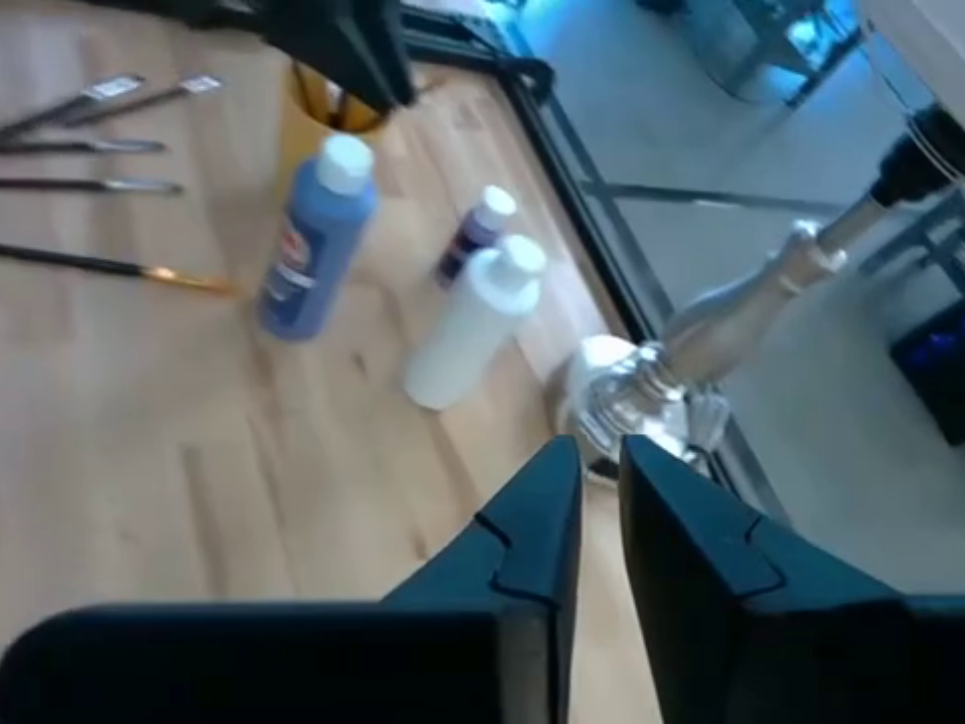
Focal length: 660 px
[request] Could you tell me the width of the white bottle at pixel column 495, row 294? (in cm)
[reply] Roughly 4 centimetres.
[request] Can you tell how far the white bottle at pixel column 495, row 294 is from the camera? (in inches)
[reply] Estimated at 16 inches.
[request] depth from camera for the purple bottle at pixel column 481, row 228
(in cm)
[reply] I'd say 51 centimetres.
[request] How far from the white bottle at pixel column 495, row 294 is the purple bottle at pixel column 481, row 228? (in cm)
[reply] 13 centimetres
